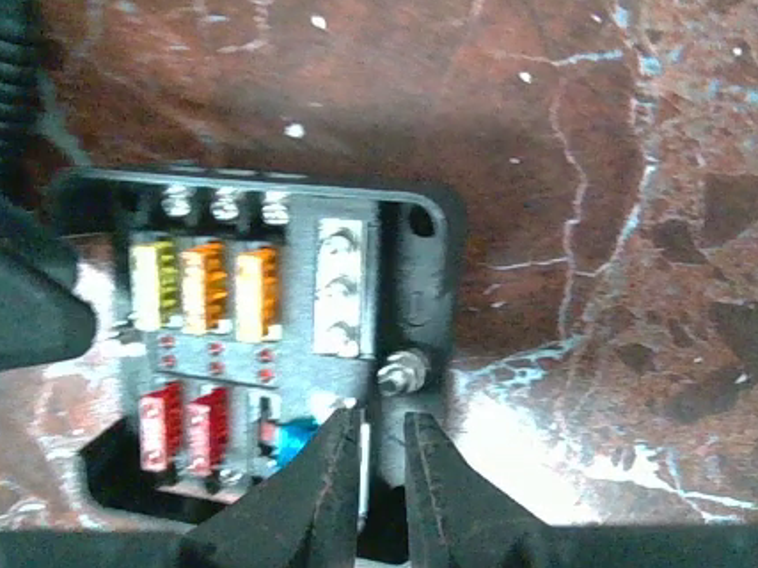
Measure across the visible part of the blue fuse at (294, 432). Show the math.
Physical size ≈ 1.0 cm
Opposite edges: (277, 450), (310, 418)
Apparent size = √((310 − 277)² + (450 − 418)²) = 46 px
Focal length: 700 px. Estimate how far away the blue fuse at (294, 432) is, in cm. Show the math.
Distance = focal length × physical size ÷ apparent size = 700 × 1.0 ÷ 46 = 15.2 cm
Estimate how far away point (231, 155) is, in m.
0.173
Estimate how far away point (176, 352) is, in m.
0.165
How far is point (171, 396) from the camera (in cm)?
16.6
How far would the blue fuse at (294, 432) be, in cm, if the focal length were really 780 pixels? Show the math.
Distance = focal length × physical size ÷ apparent size = 780 × 1.0 ÷ 46 = 17.0 cm
